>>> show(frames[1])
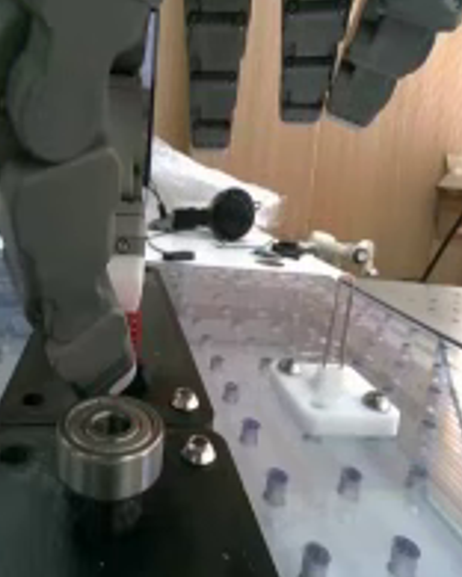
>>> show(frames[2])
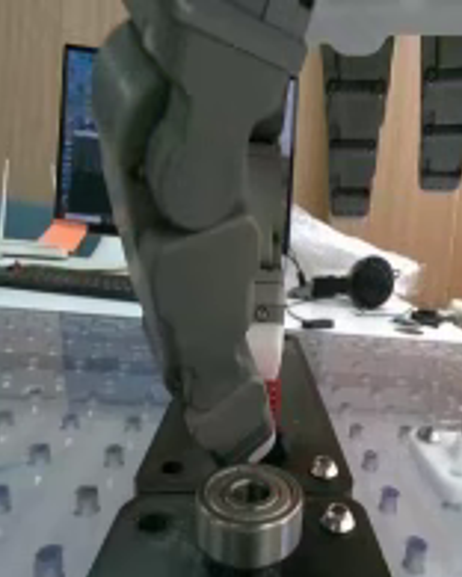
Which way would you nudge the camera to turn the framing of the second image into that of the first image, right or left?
right

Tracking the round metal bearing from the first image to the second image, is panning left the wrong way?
yes

